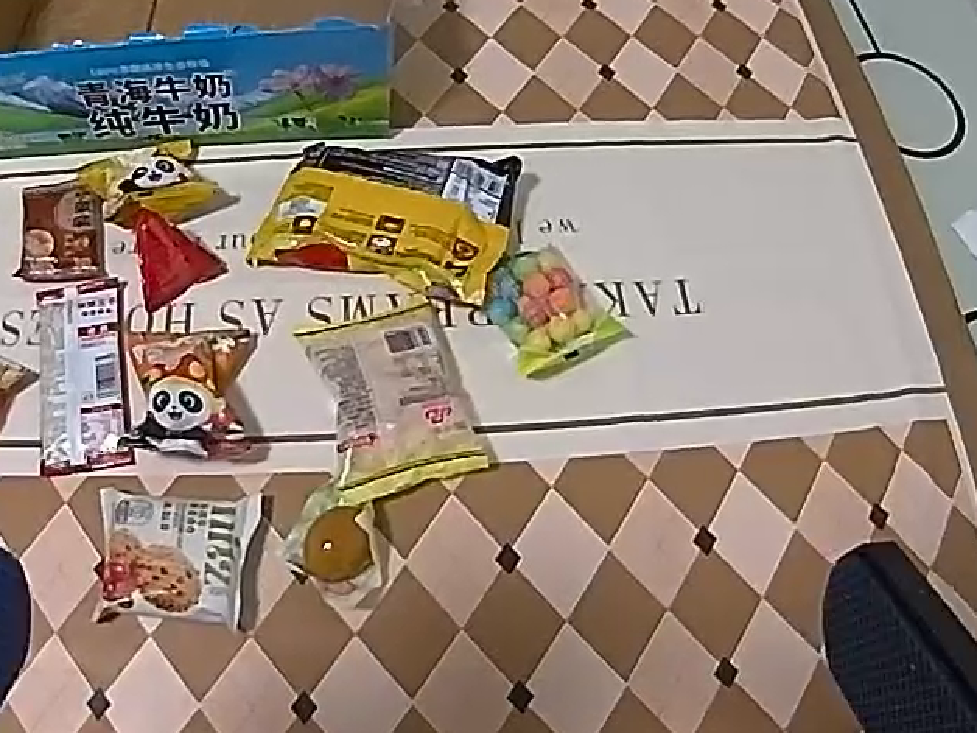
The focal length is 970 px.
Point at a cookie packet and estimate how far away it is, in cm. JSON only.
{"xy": [179, 557], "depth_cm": 51.3}
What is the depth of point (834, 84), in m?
0.742
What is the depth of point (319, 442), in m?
0.575
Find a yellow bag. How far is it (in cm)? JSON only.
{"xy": [389, 220], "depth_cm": 61.9}
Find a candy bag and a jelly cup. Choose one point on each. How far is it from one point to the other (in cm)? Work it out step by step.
Candy bag: pixel (557, 313), depth: about 60.8 cm
Jelly cup: pixel (339, 550), depth: about 51.7 cm
Gap in the image plane: about 18.3 cm
Depth gap = 60.8 - 51.7 = 9.1 cm
Straight-line distance = sqrt(gap in the image plane^2 + depth gap^2) = sqrt(18.3^2 + 9.1^2) = 20.4 cm
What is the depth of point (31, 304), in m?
0.629
